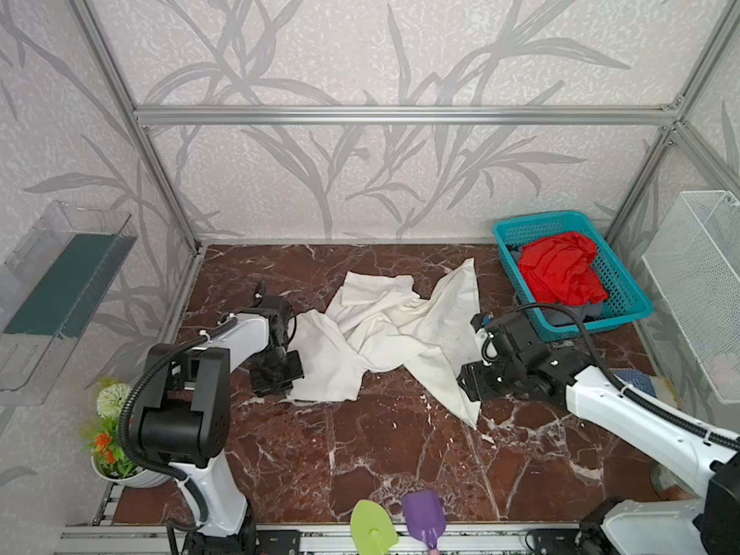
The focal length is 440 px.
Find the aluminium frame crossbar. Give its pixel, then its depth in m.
(634, 116), 0.974 m
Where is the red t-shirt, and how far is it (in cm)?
(556, 271), 103.1 cm
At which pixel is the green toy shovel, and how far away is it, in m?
(374, 537), 0.763 m
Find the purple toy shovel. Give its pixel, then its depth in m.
(424, 511), 0.790 m
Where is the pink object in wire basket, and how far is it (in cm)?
(721, 373), 75.1 cm
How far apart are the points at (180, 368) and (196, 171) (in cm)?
70.9
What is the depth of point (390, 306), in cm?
105.2
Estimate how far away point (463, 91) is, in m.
0.956
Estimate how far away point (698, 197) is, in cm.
82.7
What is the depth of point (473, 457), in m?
0.862
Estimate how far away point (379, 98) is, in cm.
97.0
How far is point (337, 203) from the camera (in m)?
1.187
